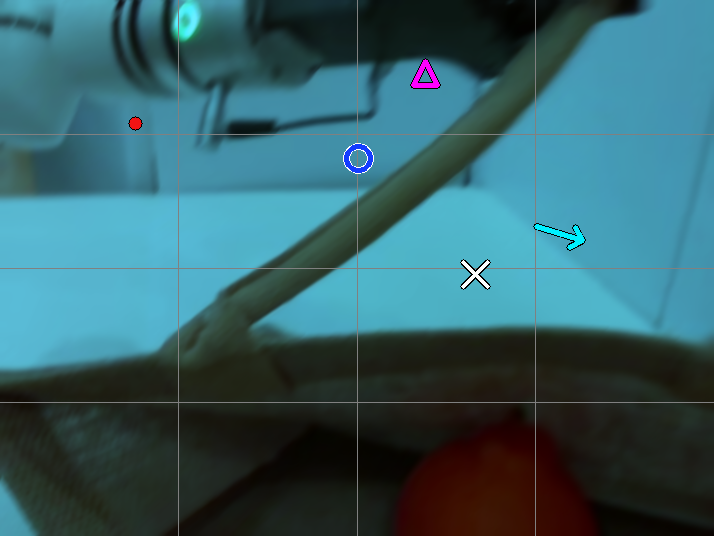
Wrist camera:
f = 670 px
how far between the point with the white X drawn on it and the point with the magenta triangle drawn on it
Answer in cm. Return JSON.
{"value_cm": 29.4}
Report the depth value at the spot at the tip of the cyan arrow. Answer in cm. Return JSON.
{"value_cm": 65.3}
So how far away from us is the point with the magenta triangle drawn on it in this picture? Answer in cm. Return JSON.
{"value_cm": 82.7}
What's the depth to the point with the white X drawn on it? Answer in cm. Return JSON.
{"value_cm": 66.6}
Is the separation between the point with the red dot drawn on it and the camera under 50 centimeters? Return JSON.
{"value": false}
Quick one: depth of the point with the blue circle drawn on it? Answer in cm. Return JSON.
{"value_cm": 86.3}
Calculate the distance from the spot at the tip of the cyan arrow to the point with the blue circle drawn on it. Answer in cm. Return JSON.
{"value_cm": 32.3}
